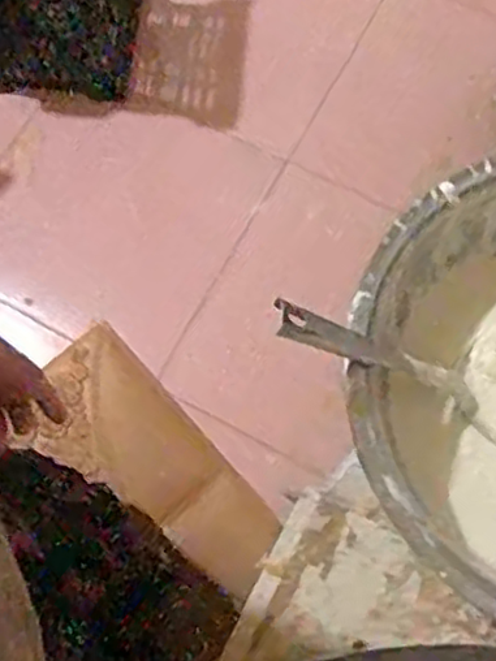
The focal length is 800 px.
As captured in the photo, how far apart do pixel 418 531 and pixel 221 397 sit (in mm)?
713

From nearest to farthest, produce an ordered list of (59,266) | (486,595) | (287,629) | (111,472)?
(486,595) → (287,629) → (111,472) → (59,266)

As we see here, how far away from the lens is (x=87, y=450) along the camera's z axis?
4.099 ft

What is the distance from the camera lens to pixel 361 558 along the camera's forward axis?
718 mm

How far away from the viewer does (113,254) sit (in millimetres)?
1409

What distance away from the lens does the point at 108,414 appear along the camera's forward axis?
4.187ft

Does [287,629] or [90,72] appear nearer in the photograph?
[287,629]

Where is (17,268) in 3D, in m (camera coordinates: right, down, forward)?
(-0.395, -0.107, 1.367)

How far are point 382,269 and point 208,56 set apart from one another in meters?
0.97

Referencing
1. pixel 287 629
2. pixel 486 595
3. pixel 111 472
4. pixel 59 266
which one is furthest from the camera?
pixel 59 266

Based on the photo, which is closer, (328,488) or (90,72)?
(328,488)

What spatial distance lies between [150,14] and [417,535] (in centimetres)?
120.4

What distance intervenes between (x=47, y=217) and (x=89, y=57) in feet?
0.97

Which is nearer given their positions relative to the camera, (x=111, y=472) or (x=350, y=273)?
(x=111, y=472)

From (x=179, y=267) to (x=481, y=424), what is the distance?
0.79 m

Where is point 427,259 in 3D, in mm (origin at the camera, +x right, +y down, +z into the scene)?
(161, -64, 710)

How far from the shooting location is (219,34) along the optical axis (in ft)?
4.92

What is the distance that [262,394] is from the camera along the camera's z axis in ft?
4.28

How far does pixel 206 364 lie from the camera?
4.357 ft

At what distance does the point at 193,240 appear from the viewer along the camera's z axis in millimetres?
1433

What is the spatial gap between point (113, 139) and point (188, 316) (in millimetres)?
369

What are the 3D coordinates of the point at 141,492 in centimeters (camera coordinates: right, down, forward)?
(-16.1, 24.4, 122.5)

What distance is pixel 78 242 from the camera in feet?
4.61
